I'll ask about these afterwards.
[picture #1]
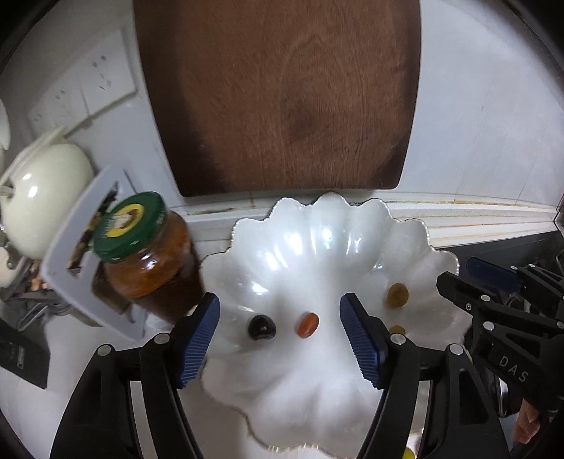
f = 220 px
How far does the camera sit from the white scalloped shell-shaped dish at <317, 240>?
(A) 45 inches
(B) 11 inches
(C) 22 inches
B
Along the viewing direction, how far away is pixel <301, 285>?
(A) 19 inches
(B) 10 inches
B
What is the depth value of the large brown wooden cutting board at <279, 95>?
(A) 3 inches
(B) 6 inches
B
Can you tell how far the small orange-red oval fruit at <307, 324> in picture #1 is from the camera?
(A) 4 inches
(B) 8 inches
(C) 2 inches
B
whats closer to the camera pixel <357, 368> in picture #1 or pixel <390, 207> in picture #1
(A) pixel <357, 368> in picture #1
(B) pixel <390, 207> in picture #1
A
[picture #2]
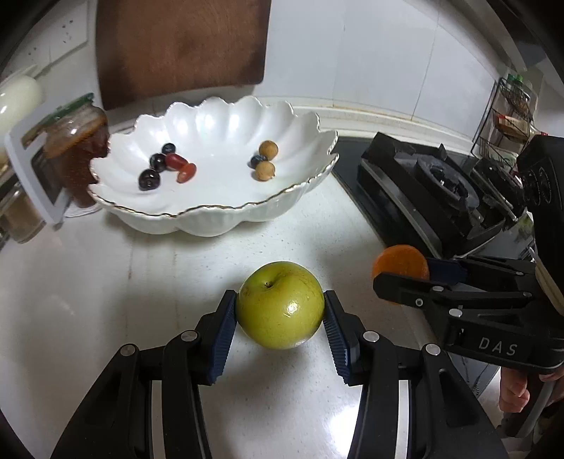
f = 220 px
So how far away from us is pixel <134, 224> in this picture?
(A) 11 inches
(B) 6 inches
B
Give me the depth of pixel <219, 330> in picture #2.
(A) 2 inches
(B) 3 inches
B
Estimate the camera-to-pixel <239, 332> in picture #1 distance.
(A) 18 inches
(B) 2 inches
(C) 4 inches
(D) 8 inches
D
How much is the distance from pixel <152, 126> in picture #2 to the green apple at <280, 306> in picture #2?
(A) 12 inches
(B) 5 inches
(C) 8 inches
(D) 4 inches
A
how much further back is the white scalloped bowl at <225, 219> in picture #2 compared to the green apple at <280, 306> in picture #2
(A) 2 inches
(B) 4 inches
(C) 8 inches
A
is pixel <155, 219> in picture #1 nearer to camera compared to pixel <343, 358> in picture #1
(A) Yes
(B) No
A
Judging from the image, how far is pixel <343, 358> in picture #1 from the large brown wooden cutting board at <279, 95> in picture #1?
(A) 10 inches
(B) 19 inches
A
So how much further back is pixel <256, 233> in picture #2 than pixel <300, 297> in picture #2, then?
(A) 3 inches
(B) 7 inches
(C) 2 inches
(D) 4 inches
D
